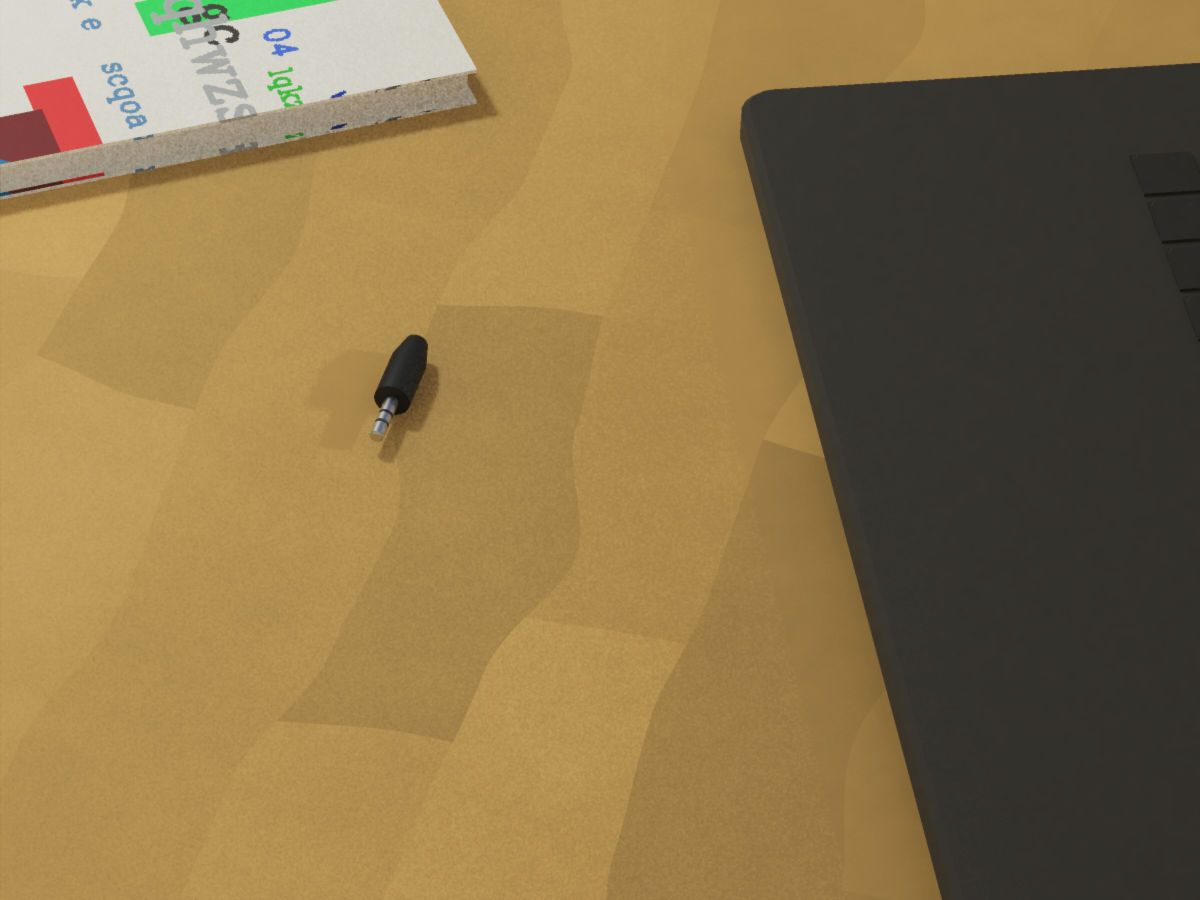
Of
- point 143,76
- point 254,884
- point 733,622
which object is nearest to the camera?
point 254,884

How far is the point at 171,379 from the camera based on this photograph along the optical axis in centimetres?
104.0

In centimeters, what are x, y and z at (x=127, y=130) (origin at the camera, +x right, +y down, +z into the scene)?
(-12.2, -8.2, 109.4)

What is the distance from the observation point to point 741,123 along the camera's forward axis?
111.0cm

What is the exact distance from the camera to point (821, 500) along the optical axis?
3.329 ft

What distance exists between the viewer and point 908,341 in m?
1.040

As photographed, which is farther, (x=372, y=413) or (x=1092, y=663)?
(x=372, y=413)

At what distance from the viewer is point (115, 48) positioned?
112.0 centimetres

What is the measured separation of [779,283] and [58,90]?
0.196 meters

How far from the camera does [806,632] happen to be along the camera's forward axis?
3.219ft

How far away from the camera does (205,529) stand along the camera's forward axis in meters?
1.001

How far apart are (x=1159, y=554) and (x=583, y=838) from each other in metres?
0.157

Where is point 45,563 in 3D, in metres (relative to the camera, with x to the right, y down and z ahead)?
(-0.129, 0.026, 0.991)

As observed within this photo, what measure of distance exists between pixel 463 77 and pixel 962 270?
0.149 m

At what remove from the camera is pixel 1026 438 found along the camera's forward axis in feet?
3.331

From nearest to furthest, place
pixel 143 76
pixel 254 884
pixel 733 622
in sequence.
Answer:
pixel 254 884 < pixel 733 622 < pixel 143 76

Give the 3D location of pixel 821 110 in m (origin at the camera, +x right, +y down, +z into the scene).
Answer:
(0.058, -0.088, 1.108)

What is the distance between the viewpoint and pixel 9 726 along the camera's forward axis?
95.2 cm

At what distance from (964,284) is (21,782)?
273 mm

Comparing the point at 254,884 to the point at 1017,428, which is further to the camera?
the point at 1017,428

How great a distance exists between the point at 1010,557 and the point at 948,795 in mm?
78

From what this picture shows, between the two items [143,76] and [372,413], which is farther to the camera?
[143,76]

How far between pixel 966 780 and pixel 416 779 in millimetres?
121
